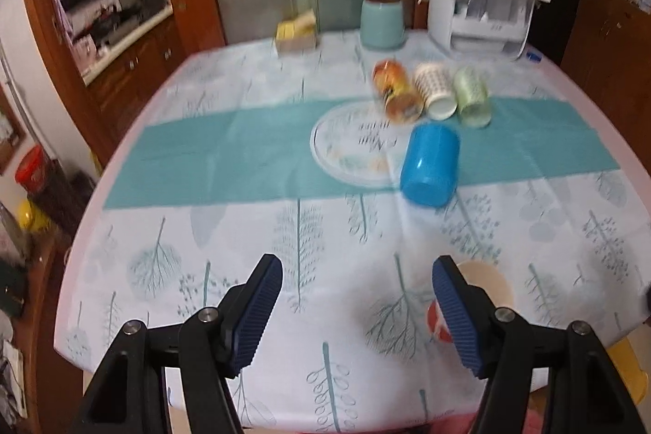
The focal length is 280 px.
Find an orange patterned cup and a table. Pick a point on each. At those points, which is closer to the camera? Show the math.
Orange patterned cup: at (397, 96), depth: about 46.6 cm
Table: at (319, 304), depth: about 29.9 cm
Comparison: 29.9 < 46.6
Closer: table
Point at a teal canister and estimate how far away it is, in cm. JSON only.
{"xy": [381, 21], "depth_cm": 65.7}
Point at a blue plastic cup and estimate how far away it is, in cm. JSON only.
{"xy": [430, 165], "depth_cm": 35.3}
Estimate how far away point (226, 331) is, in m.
0.069
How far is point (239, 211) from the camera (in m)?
0.381
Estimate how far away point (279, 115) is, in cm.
52.8
